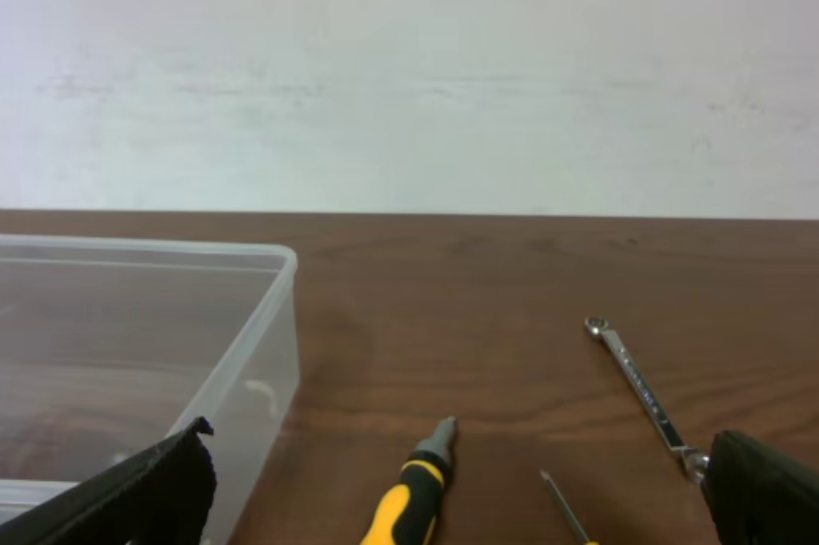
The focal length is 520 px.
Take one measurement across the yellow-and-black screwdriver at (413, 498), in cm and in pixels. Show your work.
Real size ≈ 2.5 cm
Endpoints: (393, 489), (439, 511)
Size in the image = sqrt((439 - 393)^2 + (511 - 489)^2) = 51 px
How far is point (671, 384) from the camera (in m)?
0.364
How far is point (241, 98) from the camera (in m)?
0.538
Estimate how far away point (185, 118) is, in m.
0.550
